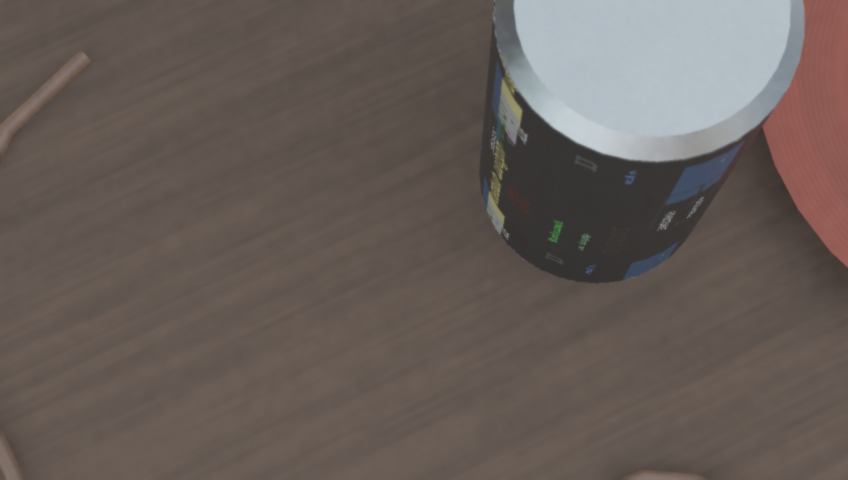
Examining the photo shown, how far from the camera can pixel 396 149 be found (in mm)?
416

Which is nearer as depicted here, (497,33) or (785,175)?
(497,33)

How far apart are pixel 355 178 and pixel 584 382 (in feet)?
0.293

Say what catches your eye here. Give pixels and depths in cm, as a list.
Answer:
- can (623, 122): 28.8 cm

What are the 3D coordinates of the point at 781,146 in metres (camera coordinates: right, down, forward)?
(0.102, -0.027, 0.399)

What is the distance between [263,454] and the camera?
394mm

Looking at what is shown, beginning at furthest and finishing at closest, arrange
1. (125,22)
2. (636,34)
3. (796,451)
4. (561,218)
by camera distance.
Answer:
1. (125,22)
2. (796,451)
3. (561,218)
4. (636,34)

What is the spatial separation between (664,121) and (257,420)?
0.534 feet

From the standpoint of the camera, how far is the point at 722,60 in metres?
0.292

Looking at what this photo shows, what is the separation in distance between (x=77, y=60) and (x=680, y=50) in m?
0.202

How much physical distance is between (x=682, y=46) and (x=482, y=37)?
0.454ft

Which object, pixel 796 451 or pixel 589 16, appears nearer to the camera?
pixel 589 16

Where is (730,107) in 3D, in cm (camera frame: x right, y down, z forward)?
(6.3, -2.7, 28.9)

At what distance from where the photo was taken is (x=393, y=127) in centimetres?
41.8

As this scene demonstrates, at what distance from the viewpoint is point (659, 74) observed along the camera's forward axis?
0.291 m

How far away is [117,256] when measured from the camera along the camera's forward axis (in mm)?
408

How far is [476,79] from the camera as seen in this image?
16.58 inches

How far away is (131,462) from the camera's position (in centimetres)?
39.3
